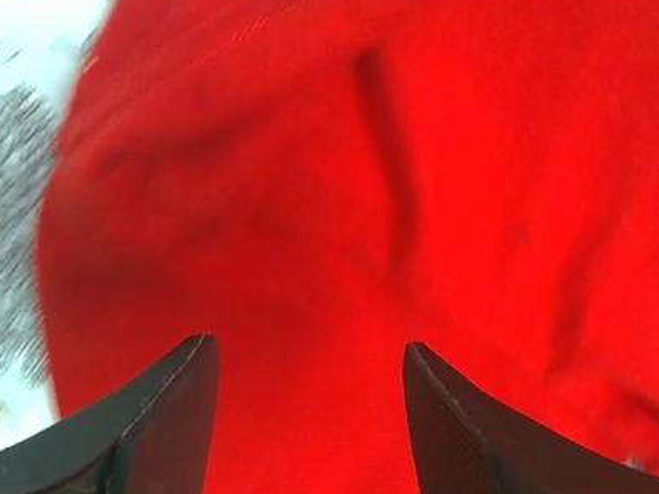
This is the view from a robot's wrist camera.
pixel [80, 186] depth (from camera) - 152mm
depth excess of pixel [396, 296] over pixel [367, 14] - 31mm
pixel [105, 131] z distance from camera - 147mm
depth at pixel [271, 187] - 164mm
distance from pixel [513, 262] to pixel [80, 186] - 116mm
pixel [599, 14] depth value - 163mm
pixel [513, 262] distance from lens - 185mm
